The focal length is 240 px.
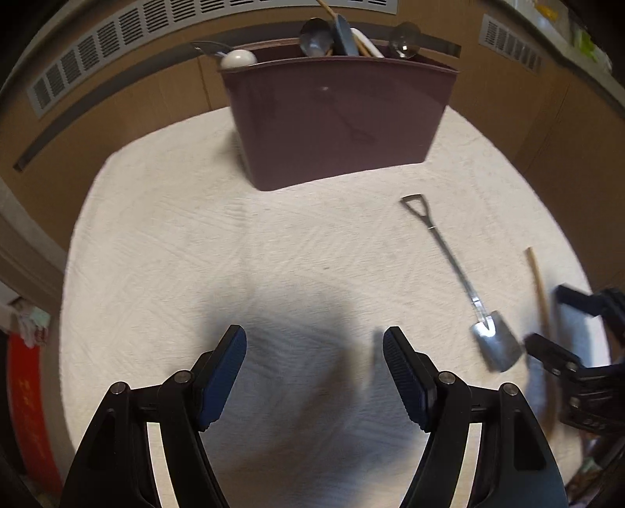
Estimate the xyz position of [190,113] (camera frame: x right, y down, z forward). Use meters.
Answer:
(-0.187, -0.230, 0.277)

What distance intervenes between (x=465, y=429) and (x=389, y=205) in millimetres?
164

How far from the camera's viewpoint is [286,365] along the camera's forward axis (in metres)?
0.123

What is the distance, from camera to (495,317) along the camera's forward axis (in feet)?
0.434

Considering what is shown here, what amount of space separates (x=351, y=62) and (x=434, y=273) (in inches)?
5.86

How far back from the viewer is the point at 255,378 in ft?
0.391

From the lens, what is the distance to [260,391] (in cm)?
11.5

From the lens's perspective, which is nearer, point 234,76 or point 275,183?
point 234,76

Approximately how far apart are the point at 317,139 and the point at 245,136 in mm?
52

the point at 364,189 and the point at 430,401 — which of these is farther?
the point at 364,189

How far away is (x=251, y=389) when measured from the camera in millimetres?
116

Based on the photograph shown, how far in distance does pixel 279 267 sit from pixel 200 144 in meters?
0.195

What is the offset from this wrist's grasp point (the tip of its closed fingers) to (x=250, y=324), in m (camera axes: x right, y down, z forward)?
(-0.036, 0.000, 0.004)

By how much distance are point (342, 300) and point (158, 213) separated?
17.2cm

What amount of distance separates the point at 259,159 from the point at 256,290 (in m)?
0.093

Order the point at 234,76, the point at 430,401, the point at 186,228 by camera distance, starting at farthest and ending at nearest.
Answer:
the point at 186,228
the point at 234,76
the point at 430,401

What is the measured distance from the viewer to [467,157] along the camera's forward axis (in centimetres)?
22.2

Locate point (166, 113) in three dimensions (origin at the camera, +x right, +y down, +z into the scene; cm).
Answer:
(-22.2, -22.9, 25.9)

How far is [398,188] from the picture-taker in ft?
0.622

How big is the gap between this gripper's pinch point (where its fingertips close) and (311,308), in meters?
0.013

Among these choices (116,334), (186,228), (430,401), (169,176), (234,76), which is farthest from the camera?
(169,176)

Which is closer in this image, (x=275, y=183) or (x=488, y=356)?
(x=488, y=356)

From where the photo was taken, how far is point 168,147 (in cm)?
23.5

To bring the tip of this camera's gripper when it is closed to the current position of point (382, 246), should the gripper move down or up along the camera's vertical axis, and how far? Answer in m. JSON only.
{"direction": "up", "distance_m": 0.047}

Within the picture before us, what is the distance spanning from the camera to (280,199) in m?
0.182

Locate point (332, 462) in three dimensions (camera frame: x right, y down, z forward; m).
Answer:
(0.010, 0.105, 0.095)

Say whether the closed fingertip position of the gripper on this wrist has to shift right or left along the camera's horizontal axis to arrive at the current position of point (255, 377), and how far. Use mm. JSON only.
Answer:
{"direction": "left", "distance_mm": 31}
